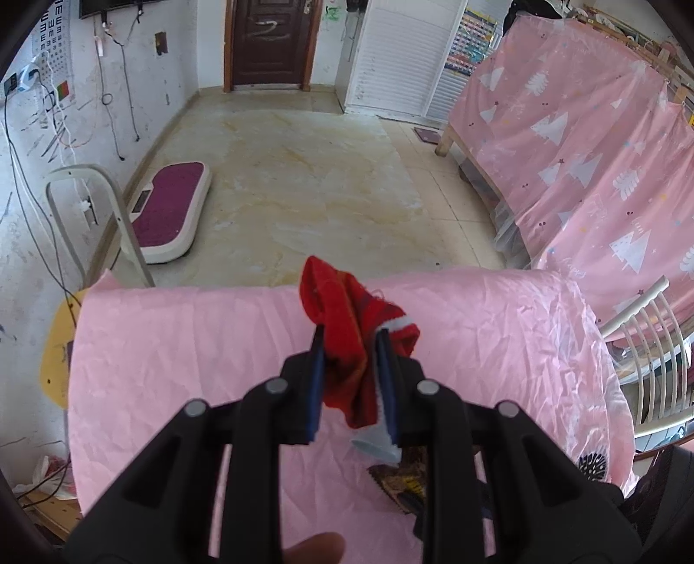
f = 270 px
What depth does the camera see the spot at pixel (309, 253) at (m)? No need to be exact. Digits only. 1.2
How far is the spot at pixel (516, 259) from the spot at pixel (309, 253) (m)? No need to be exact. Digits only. 1.1
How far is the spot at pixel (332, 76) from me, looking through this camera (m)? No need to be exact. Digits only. 2.2
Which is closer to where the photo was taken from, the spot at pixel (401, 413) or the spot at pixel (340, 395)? spot at pixel (401, 413)
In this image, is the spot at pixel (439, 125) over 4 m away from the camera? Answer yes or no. no
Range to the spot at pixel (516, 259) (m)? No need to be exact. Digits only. 1.2
